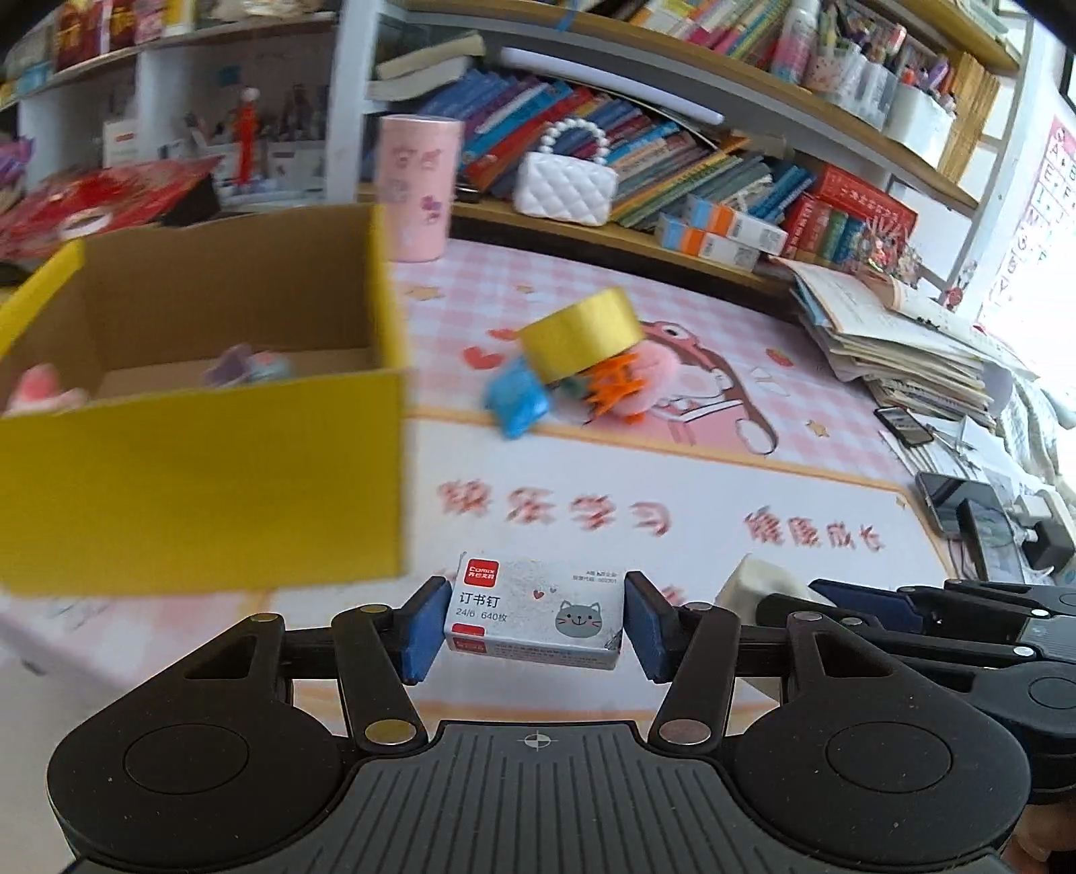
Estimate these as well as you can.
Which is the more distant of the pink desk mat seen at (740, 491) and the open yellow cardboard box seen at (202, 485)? the pink desk mat
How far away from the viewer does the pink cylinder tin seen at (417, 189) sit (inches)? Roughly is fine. 18 in
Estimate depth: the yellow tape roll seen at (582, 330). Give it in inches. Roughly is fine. 12 in
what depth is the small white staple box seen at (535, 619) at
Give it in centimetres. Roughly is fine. 13 cm
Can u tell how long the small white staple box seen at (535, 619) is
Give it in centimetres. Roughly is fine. 5 cm
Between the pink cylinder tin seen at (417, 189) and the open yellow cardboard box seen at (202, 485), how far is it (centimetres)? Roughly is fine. 42 cm
